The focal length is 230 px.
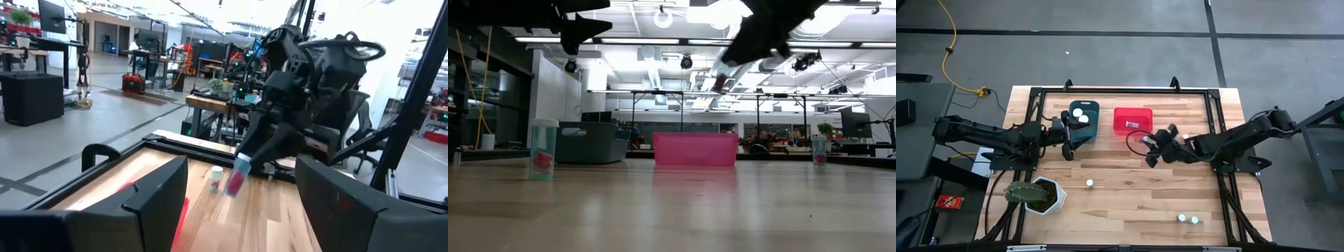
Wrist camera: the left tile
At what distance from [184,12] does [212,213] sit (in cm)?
516.4

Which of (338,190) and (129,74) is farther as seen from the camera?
(129,74)

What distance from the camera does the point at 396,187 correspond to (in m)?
0.63

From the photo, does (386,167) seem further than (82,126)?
No

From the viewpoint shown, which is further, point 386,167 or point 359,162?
point 359,162

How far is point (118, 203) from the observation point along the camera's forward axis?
0.06m

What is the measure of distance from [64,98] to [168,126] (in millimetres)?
1740

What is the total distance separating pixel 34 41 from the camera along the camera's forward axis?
325.0 centimetres

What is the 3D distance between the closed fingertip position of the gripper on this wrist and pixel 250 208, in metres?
0.47

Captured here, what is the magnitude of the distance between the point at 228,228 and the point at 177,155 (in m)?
0.35

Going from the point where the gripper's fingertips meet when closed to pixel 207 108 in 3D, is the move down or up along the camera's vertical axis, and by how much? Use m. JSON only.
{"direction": "up", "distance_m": 0.177}

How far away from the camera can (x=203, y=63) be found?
5229mm

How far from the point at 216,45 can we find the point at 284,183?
4.72 meters

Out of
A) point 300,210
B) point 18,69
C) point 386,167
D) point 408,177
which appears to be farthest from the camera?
point 18,69

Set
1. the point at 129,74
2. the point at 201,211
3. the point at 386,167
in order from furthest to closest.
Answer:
1. the point at 129,74
2. the point at 386,167
3. the point at 201,211

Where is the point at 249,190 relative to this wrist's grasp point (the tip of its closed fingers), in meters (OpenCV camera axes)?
(0.056, 0.153, 0.517)

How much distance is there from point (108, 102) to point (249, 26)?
3224 millimetres

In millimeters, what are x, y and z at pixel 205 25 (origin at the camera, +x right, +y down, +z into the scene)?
(-432, -2198, 4855)

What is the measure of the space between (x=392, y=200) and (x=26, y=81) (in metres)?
3.58

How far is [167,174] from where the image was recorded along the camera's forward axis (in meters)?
0.08

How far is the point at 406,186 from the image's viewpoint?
2.73 meters

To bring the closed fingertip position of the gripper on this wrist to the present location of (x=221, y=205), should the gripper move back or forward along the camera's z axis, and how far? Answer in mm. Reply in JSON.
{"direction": "forward", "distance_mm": 431}

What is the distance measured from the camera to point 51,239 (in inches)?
1.35

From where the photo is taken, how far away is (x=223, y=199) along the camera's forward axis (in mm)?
567

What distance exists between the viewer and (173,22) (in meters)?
4.95

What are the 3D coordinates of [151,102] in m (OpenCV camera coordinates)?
(-1.609, -0.549, 4.927)

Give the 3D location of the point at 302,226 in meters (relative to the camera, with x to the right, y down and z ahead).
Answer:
(0.176, 0.225, 0.513)
